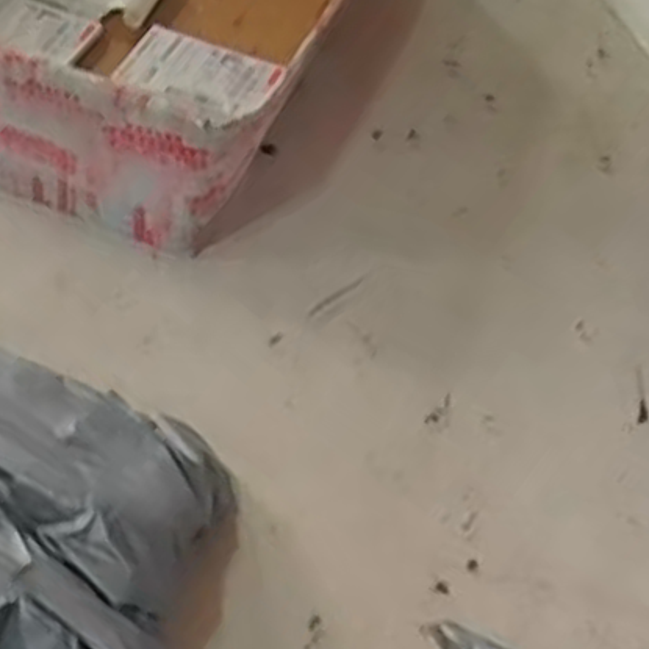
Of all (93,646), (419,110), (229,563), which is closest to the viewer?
(93,646)

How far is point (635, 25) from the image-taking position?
30.64 inches

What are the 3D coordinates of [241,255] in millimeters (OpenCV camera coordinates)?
(-63, -52, 835)

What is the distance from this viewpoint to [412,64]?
3.216ft

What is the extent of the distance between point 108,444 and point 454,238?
34.8 cm

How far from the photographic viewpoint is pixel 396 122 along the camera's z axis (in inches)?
37.59

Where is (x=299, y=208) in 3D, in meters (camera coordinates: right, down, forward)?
(-0.021, -0.092, 0.874)

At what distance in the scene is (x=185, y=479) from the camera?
653 millimetres

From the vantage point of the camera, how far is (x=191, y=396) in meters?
0.75

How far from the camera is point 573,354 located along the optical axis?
82.4cm

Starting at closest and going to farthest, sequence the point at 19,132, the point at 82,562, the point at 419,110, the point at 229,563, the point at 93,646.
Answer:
the point at 93,646
the point at 82,562
the point at 229,563
the point at 19,132
the point at 419,110

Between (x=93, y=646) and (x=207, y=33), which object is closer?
(x=93, y=646)

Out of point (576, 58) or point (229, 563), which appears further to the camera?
point (576, 58)

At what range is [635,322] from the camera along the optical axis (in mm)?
845

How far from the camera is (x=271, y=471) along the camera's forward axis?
73.7 cm

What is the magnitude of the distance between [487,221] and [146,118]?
288 mm

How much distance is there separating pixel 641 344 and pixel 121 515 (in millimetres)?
417

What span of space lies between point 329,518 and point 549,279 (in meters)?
0.27

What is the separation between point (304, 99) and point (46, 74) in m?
0.25

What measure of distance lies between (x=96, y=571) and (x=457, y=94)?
1.860 feet

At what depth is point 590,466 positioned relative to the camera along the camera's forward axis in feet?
2.54

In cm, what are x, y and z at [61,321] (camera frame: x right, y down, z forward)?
(-19.2, -0.2, 79.1)
